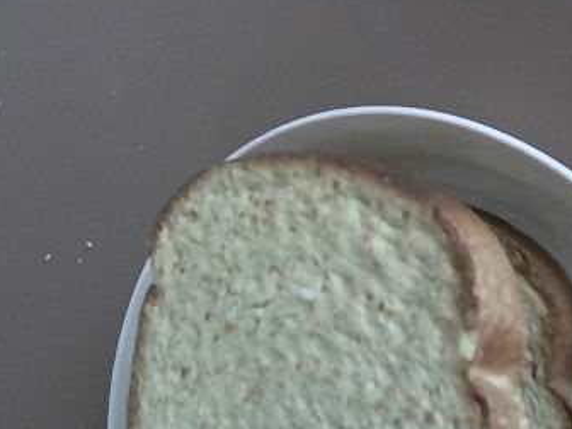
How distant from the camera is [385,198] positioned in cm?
18.1

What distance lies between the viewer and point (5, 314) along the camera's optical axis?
363mm

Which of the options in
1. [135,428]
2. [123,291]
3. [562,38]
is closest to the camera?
[562,38]

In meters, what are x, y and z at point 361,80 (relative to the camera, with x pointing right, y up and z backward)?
(0.023, 0.041, -0.236)

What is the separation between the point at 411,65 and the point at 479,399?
0.336ft

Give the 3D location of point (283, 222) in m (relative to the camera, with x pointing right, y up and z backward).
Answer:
(-0.001, -0.002, -0.196)

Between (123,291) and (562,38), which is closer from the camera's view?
(562,38)

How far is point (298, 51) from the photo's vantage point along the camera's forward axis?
252 millimetres

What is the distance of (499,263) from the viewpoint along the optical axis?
0.555ft

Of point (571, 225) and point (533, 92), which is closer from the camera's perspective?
point (571, 225)

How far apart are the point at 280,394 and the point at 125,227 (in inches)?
5.45

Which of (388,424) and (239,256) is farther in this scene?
(239,256)

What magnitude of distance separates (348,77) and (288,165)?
2.19 inches

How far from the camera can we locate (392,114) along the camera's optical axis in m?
0.194

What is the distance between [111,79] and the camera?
0.316 meters

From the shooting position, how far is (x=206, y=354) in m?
0.204

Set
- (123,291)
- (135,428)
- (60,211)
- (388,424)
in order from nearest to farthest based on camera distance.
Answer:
(388,424) < (135,428) < (123,291) < (60,211)

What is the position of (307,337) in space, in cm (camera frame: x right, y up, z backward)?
(0.5, -2.9, -18.8)

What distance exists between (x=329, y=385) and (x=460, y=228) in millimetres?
47

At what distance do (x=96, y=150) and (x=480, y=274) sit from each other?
7.79 inches

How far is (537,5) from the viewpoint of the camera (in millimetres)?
199

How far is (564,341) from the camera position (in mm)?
177
